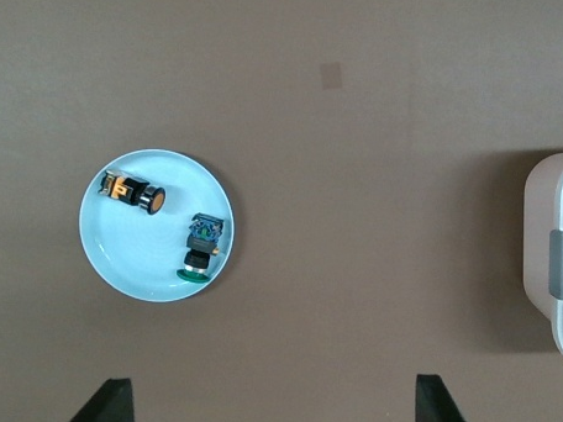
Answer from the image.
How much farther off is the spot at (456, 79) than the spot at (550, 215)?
4.1 inches
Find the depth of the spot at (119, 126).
22.9 inches
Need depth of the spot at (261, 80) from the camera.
22.2 inches
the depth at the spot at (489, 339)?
23.2 inches
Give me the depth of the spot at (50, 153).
23.2 inches
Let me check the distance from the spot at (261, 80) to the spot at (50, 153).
10.6 inches
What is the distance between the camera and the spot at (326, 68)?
21.9 inches
